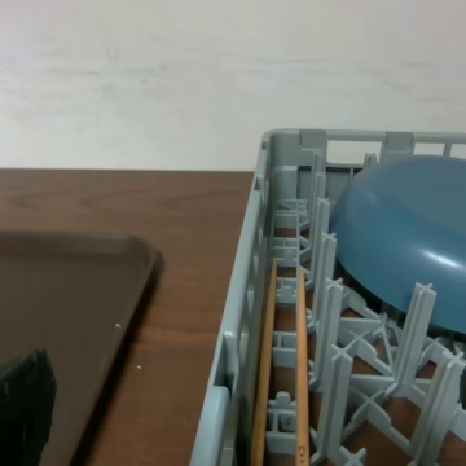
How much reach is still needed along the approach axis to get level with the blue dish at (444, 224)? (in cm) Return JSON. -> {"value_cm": 18.6}
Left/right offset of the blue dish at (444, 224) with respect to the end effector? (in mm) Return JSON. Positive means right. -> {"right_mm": 128}
